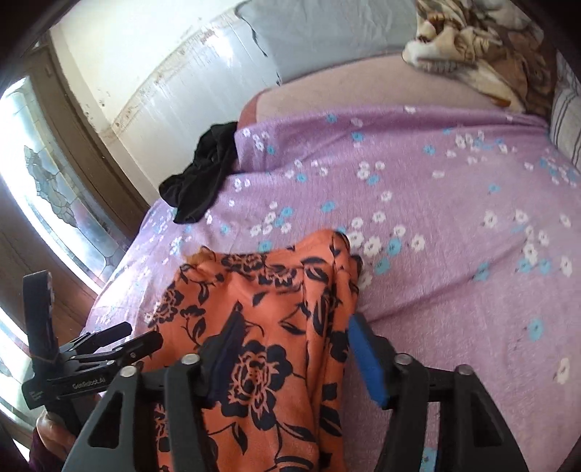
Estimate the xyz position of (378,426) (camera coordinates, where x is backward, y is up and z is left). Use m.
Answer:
(-0.124, -0.130, -0.064)

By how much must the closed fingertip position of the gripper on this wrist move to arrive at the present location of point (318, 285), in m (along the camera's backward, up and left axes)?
(-0.042, 0.014, -0.017)

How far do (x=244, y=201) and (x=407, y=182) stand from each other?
32.5cm

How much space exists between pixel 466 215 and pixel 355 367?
8.69 inches

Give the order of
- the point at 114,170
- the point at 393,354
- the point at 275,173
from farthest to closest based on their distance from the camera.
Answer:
the point at 114,170 > the point at 275,173 > the point at 393,354

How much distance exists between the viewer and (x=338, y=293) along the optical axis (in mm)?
171

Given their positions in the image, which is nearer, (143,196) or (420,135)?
(420,135)

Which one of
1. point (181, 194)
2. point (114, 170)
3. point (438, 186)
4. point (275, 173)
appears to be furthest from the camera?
point (114, 170)

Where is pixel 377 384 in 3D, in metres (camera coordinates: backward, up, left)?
(-0.068, -0.047, -0.030)

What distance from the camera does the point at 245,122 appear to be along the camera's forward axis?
0.513 m

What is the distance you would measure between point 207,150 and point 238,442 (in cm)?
77.4

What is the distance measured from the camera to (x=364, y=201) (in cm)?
30.8

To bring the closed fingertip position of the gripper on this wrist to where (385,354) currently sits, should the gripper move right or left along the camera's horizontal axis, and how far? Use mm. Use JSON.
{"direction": "right", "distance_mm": 35}

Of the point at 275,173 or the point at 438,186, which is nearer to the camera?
the point at 438,186

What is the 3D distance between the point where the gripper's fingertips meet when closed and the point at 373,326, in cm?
9.6

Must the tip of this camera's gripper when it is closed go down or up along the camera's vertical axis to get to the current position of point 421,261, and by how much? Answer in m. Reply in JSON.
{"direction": "up", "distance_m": 0.030}

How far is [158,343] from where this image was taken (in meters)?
0.166

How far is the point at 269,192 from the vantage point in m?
0.441

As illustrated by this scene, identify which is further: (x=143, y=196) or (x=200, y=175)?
(x=143, y=196)

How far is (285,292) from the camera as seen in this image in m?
0.194

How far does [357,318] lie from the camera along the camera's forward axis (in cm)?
10.7

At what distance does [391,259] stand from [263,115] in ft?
1.539

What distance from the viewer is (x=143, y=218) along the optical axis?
105.2 centimetres

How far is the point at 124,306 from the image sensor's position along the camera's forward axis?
40.5 cm

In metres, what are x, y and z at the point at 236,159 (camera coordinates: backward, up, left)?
(-0.570, 0.272, 0.163)

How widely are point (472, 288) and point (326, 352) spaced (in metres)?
0.152
